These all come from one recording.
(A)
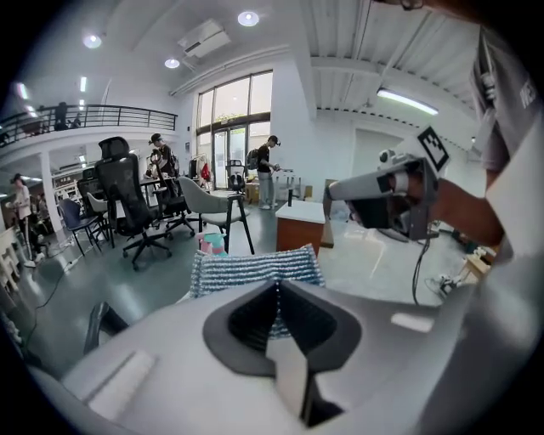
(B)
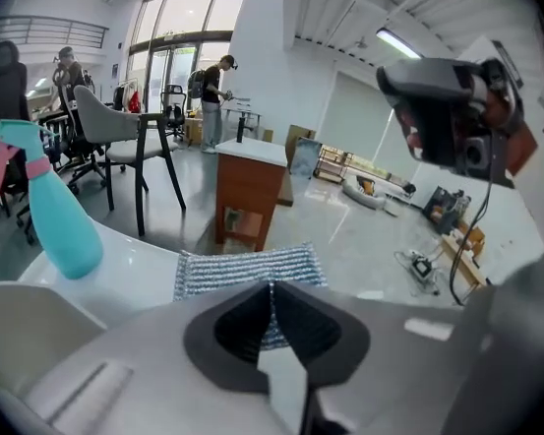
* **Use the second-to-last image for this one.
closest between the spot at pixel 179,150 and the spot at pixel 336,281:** spot at pixel 336,281
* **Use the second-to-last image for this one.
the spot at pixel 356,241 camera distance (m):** 2.19
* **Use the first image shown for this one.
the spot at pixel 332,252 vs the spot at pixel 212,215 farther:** spot at pixel 332,252
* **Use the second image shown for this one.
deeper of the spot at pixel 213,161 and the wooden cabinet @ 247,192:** spot at pixel 213,161
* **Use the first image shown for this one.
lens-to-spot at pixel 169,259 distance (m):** 1.06
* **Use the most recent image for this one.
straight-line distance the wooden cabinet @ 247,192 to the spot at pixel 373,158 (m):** 4.04
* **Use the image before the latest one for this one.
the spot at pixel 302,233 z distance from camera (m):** 1.06
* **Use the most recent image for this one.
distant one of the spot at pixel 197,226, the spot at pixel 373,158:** spot at pixel 373,158
